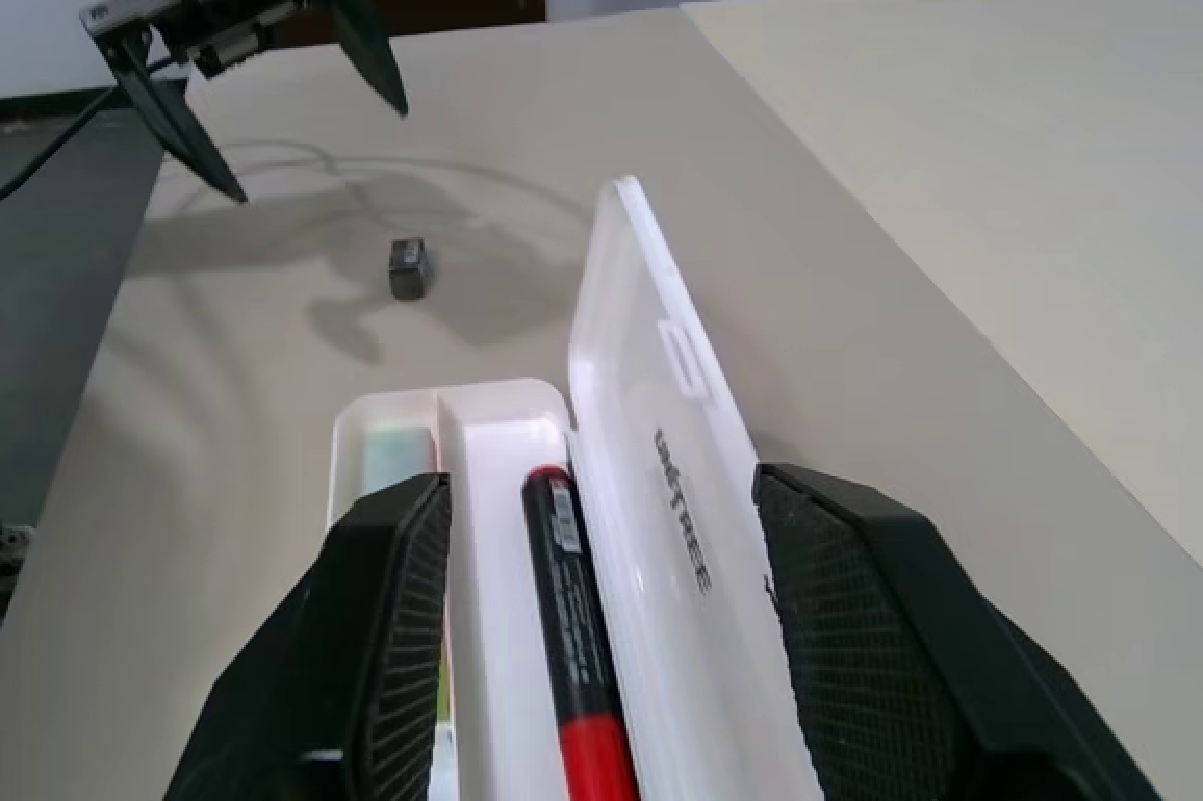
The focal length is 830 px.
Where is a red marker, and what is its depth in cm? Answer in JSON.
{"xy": [598, 766], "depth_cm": 20.3}
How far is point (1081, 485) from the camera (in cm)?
28.2
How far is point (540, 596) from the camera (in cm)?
24.5
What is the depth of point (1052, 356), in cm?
33.2
